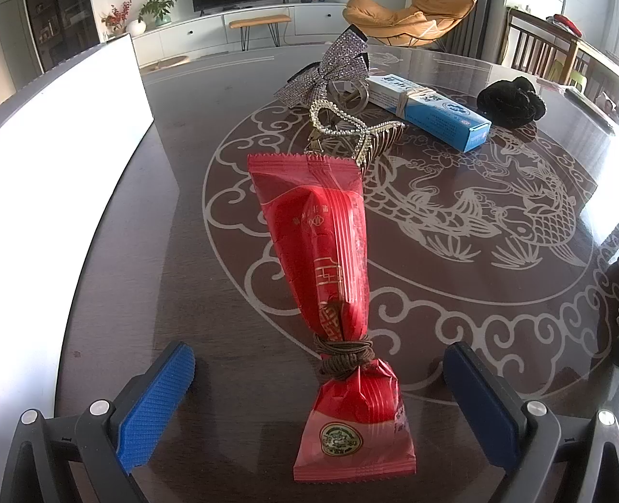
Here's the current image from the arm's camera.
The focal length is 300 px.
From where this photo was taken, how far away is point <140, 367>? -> It's about 121 mm away.
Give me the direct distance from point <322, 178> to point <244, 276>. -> 71 mm
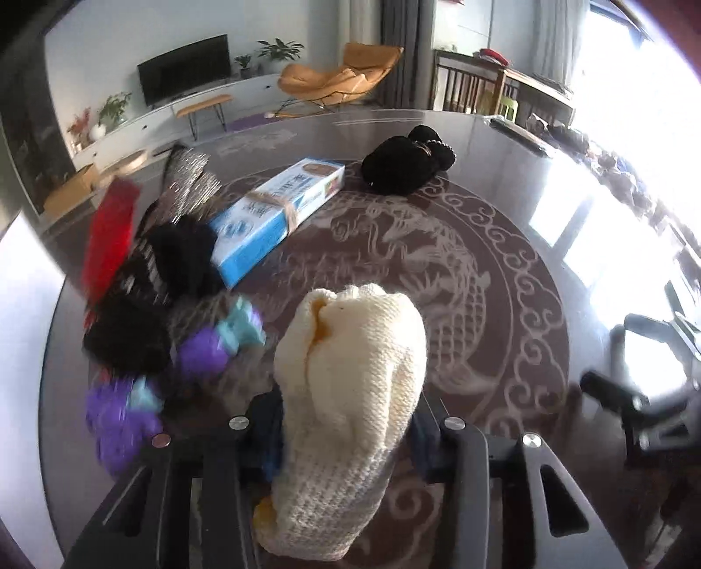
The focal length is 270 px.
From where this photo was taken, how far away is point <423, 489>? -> It's about 103 mm away.
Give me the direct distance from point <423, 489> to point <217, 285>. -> 158 mm
